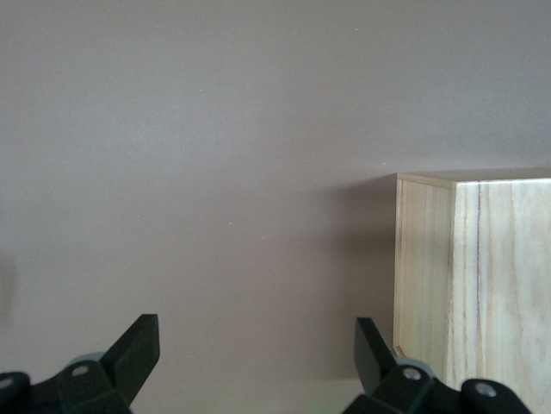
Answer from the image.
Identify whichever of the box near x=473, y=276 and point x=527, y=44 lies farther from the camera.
Point x=527, y=44, by depth.
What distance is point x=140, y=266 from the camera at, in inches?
Somewhere near 25.1 inches.
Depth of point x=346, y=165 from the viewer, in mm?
It's 605 millimeters away.
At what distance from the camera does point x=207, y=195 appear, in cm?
Its depth is about 61.5 centimeters.
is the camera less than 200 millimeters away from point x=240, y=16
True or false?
false
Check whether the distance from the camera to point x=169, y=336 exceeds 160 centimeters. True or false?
false
